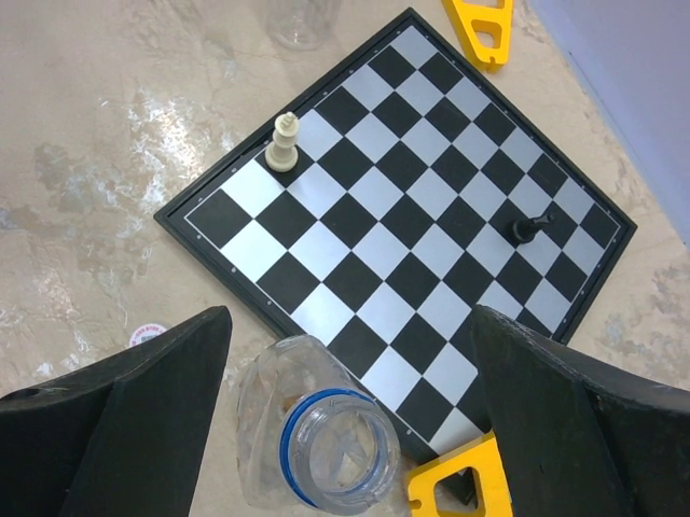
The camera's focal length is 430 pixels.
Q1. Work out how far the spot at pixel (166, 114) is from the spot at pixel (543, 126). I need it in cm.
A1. around 37.1 cm

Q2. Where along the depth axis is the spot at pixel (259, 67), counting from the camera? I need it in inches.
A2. around 14.9 in

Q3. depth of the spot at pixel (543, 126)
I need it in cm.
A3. around 44.8 cm

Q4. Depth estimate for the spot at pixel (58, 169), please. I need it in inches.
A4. around 12.4 in

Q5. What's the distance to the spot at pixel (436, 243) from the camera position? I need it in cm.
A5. around 35.7 cm

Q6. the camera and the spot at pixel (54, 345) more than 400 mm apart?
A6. no

